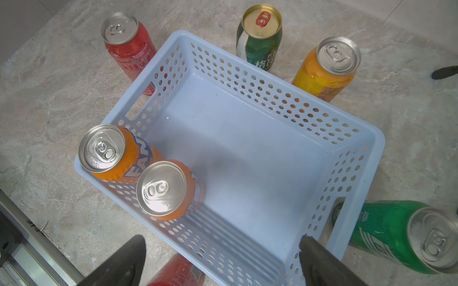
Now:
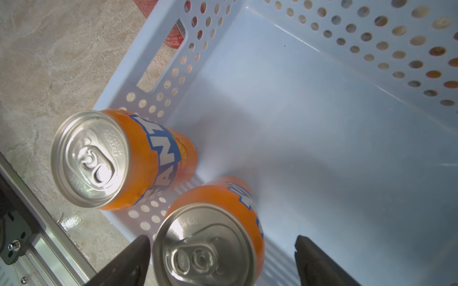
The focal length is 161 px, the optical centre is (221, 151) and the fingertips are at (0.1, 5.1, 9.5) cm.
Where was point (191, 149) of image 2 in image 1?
[159, 154]
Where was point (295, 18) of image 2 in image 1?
[221, 82]
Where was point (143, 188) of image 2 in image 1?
[130, 163]
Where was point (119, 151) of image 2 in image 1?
[119, 143]
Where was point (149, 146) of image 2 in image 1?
[134, 142]
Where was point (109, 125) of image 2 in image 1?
[113, 131]
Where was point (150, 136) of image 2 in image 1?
[135, 137]
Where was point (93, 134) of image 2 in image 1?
[104, 135]
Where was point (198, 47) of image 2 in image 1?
[163, 95]
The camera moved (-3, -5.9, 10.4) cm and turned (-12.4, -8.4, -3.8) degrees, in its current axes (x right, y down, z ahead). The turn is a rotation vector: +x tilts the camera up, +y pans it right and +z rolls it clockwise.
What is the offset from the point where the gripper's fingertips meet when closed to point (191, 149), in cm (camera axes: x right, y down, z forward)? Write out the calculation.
Same point in image 1: (159, 154)
Lens distortion: small
With the camera's turn undone = (159, 154) rotated by (12.4, 8.4, 3.8) degrees = (185, 116)
Parallax in y = 116 − 149 = -33 px
Pixels from centre = 116 − 151 = -35 px
Depth = (focal length × move down − pixels from centre × move ahead) / parallax = (161 × (-5.9) − (-35) × 10.4) / (-33) = (-949.9 − (-364)) / (-33) = -585.9 / (-33) = 17.8 cm
Right of the camera = (x − centre x) × depth / focal length = (191 − 221) × 17.8 / 161 = -3.3 cm
Down from the camera = (y − centre y) × depth / focal length = (149 − 151) × 17.8 / 161 = -0.2 cm
Offset = (right, down, depth) − fingertips = (-3.3, -0.2, 17.8) − (0.1, 5.1, 9.5) = (-3.4, -5.3, 8.3) cm
Would the fingertips close on that exact spot? no
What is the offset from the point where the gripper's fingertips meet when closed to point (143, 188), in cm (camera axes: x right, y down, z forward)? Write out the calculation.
Same point in image 1: (130, 163)
Lens distortion: small
With the camera's turn undone = (130, 163) rotated by (12.4, 8.4, 3.8) degrees = (159, 123)
Parallax in y = 123 − 188 = -65 px
Pixels from centre = 123 − 151 = -28 px
Depth = (focal length × move down − pixels from centre × move ahead) / parallax = (161 × (-5.9) − (-28) × 10.4) / (-65) = (-949.9 − (-291.2)) / (-65) = -658.7 / (-65) = 10.1 cm
Right of the camera ≈ -4.9 cm
Down from the camera ≈ 2.1 cm
Offset = (right, down, depth) − fingertips = (-4.9, 2.1, 10.1) − (0.1, 5.1, 9.5) = (-5.0, -3.0, 0.6) cm
Would the fingertips close on that exact spot? no
